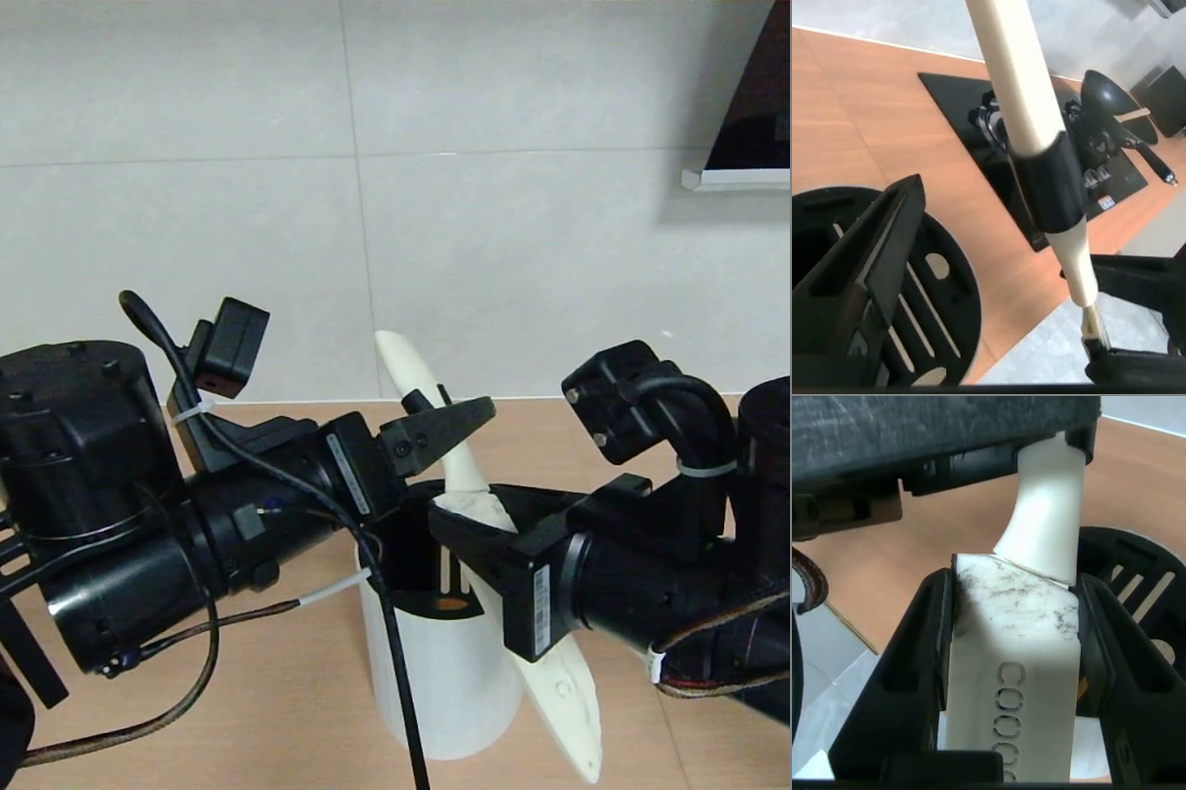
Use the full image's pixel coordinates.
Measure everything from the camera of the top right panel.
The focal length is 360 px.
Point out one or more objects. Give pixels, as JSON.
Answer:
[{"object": "black cooktop", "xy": [966, 107]}, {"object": "dark pan", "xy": [1105, 104]}, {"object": "handle", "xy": [1011, 89]}]

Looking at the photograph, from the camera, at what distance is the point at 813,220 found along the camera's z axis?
180 mm

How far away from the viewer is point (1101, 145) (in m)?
0.847

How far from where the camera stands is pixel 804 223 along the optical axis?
17.8 cm

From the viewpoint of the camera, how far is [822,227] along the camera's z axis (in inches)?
7.15

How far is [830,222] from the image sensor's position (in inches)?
7.27
